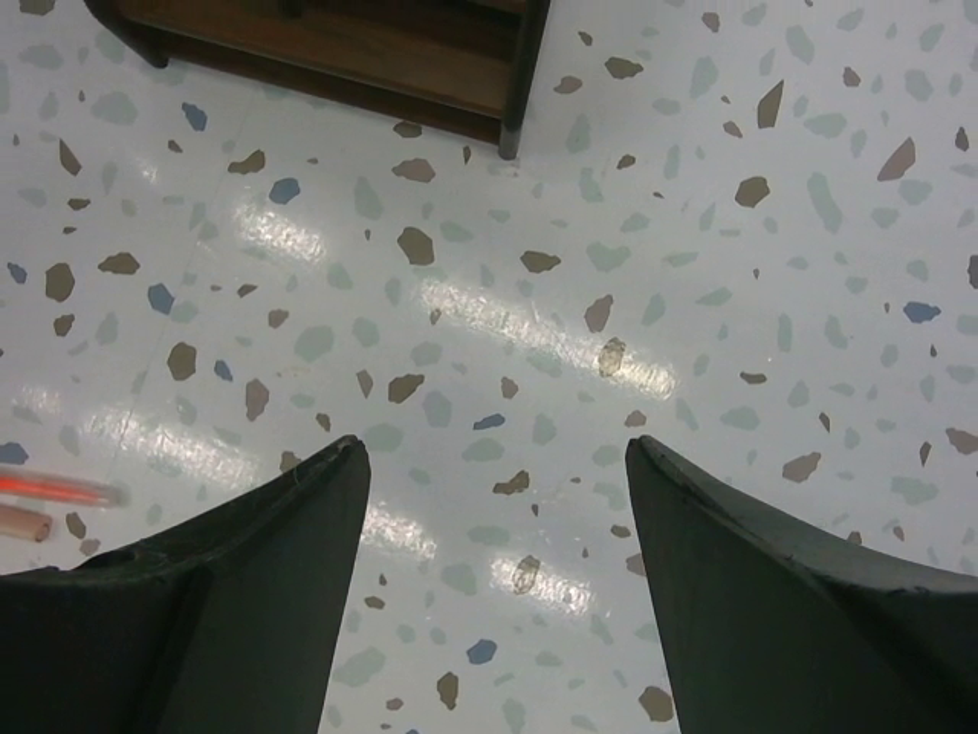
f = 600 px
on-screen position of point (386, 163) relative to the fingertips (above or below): Above
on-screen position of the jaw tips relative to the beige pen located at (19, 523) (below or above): Above
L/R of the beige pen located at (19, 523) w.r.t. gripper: Left
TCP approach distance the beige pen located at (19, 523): 5 centimetres
